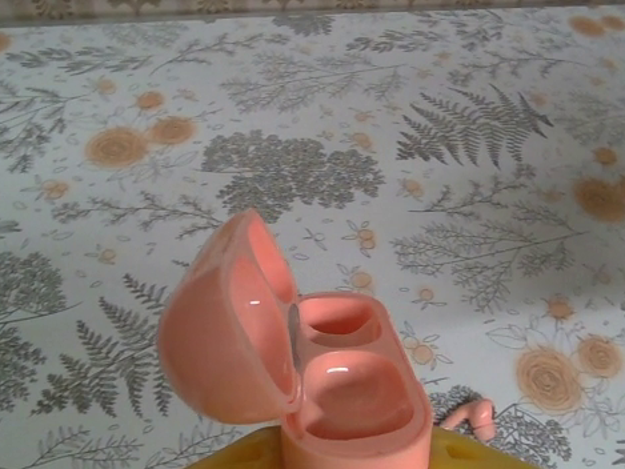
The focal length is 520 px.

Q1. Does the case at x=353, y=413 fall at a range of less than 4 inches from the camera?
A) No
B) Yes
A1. B)

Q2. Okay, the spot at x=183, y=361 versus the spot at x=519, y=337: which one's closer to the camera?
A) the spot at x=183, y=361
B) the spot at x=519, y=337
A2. A)

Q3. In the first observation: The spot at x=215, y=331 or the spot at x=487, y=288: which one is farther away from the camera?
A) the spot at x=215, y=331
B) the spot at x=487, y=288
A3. B)

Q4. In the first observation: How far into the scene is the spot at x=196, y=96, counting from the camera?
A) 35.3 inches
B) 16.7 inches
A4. B)

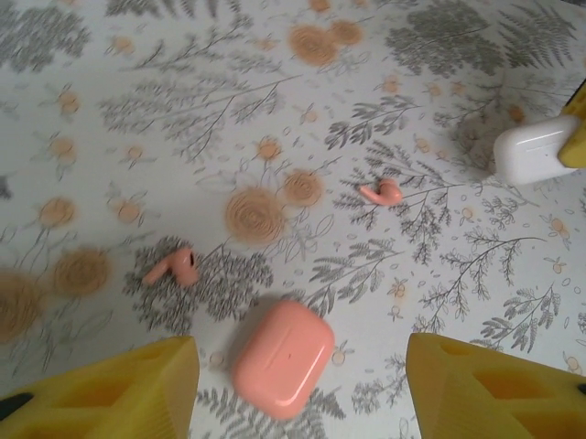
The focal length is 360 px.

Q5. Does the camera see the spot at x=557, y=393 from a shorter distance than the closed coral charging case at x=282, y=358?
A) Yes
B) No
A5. A)

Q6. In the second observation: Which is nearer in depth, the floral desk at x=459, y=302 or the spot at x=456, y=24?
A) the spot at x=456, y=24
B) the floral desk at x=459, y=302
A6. B)

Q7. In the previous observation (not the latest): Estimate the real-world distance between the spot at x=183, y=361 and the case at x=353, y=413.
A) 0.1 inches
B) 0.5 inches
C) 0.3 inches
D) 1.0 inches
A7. D)

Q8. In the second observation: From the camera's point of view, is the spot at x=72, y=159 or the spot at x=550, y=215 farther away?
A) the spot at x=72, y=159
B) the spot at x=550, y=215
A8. B)

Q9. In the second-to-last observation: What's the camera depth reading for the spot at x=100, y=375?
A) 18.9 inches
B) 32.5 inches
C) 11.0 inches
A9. C)

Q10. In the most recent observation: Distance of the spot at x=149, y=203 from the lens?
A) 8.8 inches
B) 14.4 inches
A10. A)

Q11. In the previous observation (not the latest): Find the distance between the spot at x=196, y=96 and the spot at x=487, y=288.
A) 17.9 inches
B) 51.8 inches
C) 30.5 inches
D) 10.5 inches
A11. D)

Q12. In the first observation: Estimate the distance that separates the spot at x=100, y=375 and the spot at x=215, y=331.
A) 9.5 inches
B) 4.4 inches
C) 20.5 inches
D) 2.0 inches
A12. A)

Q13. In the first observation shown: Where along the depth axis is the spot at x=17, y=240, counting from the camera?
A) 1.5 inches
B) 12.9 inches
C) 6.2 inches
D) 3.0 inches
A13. B)

